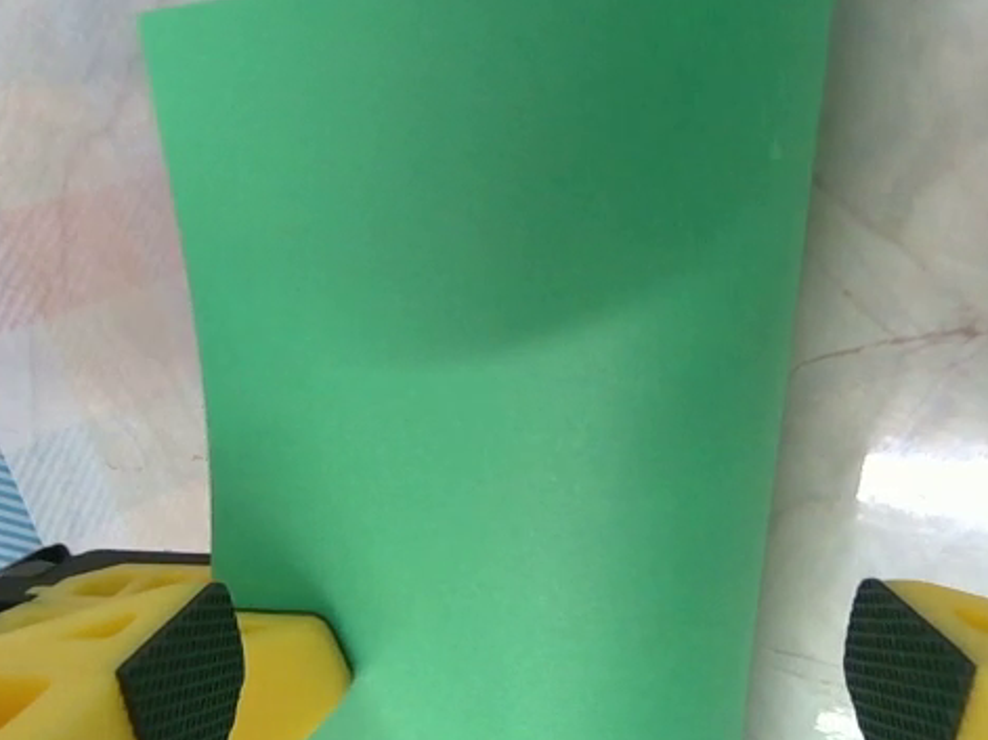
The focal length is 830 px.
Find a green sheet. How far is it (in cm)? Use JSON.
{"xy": [489, 189], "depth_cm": 11.7}
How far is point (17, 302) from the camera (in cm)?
41.0
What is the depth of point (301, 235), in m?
0.130
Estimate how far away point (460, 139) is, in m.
0.117
